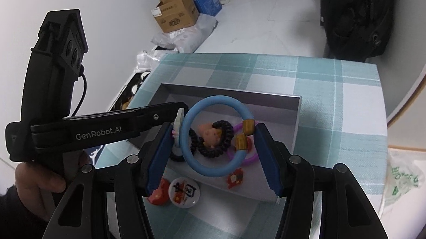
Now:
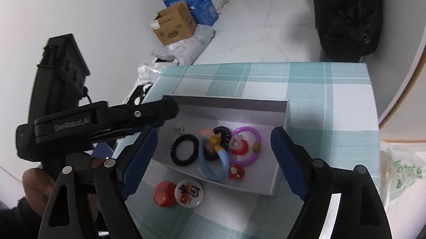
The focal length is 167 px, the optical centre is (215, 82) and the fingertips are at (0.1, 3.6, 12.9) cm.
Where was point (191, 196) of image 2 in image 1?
[186, 195]
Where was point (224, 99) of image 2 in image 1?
[226, 90]
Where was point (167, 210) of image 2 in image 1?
[160, 209]
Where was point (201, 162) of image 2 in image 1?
[199, 159]
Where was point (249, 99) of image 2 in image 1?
[254, 93]
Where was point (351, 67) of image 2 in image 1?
[361, 67]
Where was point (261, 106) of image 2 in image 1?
[268, 101]
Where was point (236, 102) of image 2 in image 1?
[240, 95]
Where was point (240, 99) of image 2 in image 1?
[245, 92]
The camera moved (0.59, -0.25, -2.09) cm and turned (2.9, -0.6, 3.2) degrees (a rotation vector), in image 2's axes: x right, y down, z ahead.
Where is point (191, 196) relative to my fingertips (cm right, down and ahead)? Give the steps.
Match in image 1: (186, 195)
Lens distortion: significant, but it mostly cancels in the depth
Without the rotation = (186, 195) rotated by (-2.9, 0.6, -3.2) degrees = (194, 209)
Shift in y = 209 - 196 = 13 px
Pixels from centre = 209 - 82 = 127 px
Depth = (focal length * move down - pixels from centre * move ahead) / shift = (167 * (-0.25) - 127 * (-2.09)) / 13 = (-41.75 - (-265.43)) / 13 = 223.68 / 13 = 17.2 cm
Right of the camera ~ -2.9 cm
Down from the camera ~ 14.2 cm
Offset = (right, down, depth) - fingertips = (-2.9, 14.2, 17.2) - (0.1, 3.6, 12.9) = (-3.0, 10.6, 4.3) cm
Between the fingers? no
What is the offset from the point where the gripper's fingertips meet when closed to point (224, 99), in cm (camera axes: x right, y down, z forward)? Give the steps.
Match in image 1: (226, 90)
Lens distortion: small
Without the rotation = (226, 90) rotated by (-2.9, 0.6, -3.2) degrees = (228, 98)
Shift in x = 228 - 224 = 4 px, too small to triangulate
Depth by eye ~ 19.8 cm
Right of the camera = (x - centre x) * depth / focal length = (224 - 215) * 19.8 / 167 = 1.1 cm
Down from the camera = (y - centre y) * depth / focal length = (99 - 82) * 19.8 / 167 = 2.0 cm
Offset = (right, down, depth) - fingertips = (1.1, 2.0, 19.8) - (0.1, 3.6, 12.9) = (1.0, -1.6, 6.9) cm
Between the fingers? no
